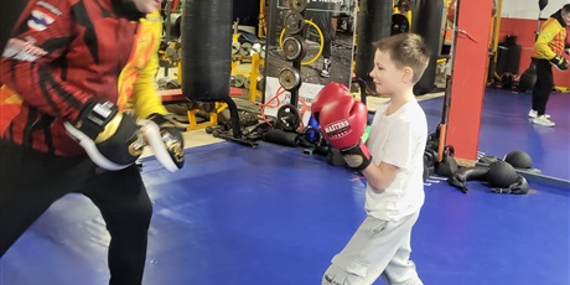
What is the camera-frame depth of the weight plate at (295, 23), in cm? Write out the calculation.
Edge pixels: (293, 12), (293, 34)
Physical span parallel to the image plane ≈ 21.3 cm
Span in the image = 34 - 12 = 22 px
Focal length ≈ 590 px
Depth = focal length · physical span / span in the image = 590 · 21.3 / 22 = 571.2 cm
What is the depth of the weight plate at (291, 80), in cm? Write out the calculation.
Edge pixels: (289, 67), (289, 91)
Physical span parallel to the image plane ≈ 22.6 cm
Span in the image = 91 - 67 = 24 px
Depth = focal length · physical span / span in the image = 590 · 22.6 / 24 = 555.6 cm
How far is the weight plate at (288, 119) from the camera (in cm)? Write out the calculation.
Edge pixels: (288, 103), (288, 131)
Physical span parallel to the image plane ≈ 27.4 cm
Span in the image = 131 - 103 = 28 px
Depth = focal length · physical span / span in the image = 590 · 27.4 / 28 = 577.4 cm
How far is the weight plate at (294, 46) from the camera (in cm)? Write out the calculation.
Edge pixels: (294, 35), (294, 60)
Physical span parallel to the image plane ≈ 24.2 cm
Span in the image = 60 - 35 = 25 px
Depth = focal length · physical span / span in the image = 590 · 24.2 / 25 = 571.1 cm
